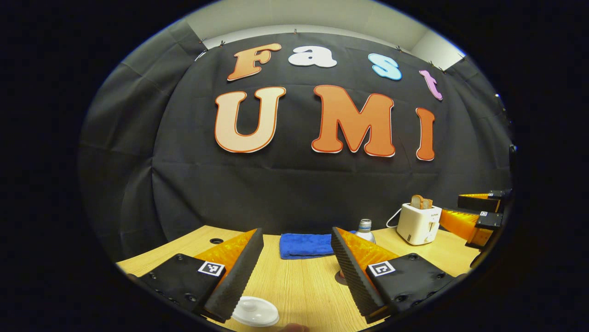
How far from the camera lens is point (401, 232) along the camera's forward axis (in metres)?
0.454

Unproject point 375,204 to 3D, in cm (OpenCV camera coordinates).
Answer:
(33.7, 16.6, 53.5)

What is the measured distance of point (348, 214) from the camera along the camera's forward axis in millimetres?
556

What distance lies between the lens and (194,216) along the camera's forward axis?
569mm

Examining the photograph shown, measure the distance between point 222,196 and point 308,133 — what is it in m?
0.465

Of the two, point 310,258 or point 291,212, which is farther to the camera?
point 291,212

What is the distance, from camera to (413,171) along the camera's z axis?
0.507 m

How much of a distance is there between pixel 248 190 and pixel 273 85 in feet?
1.718

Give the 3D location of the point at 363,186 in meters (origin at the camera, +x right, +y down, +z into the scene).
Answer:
(0.272, 0.073, 0.535)

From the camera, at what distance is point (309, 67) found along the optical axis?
0.532m

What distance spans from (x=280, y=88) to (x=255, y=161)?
368 millimetres

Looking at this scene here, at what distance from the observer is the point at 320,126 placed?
528 millimetres

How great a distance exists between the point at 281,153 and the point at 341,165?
9.28 inches

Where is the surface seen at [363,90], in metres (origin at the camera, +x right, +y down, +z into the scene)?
(0.310, -0.405, 0.517)

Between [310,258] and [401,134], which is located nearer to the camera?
[310,258]

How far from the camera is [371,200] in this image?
0.533m

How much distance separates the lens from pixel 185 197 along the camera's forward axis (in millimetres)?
549

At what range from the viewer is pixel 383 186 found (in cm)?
52.2

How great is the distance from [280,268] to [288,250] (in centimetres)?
8.4

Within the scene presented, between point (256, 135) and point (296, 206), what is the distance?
1.192ft

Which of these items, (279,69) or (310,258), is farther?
(279,69)
